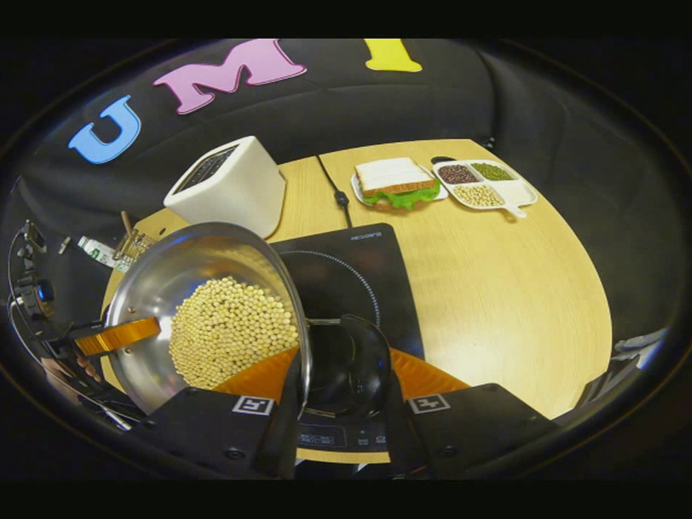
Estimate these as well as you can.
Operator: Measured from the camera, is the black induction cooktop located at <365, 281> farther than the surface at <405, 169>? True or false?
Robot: False.
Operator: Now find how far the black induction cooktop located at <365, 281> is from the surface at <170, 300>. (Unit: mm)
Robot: The direct distance between the surface at <170, 300> and the black induction cooktop located at <365, 281> works out to 232 millimeters.
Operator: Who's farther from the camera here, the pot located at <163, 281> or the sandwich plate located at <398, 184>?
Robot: In terms of distance to the camera, between the pot located at <163, 281> and the sandwich plate located at <398, 184> the larger belongs to the sandwich plate.
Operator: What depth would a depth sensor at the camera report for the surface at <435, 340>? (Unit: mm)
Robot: The photo places the surface at <435, 340> at a depth of 187 millimeters.
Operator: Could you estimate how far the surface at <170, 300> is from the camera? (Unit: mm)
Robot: By my estimate, the surface at <170, 300> is 191 millimeters from the camera.
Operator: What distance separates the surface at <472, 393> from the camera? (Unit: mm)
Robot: From the lens, the surface at <472, 393> is about 59 millimeters away.
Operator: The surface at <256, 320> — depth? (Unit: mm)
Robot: Measured from the camera, the surface at <256, 320> is 179 millimeters away.
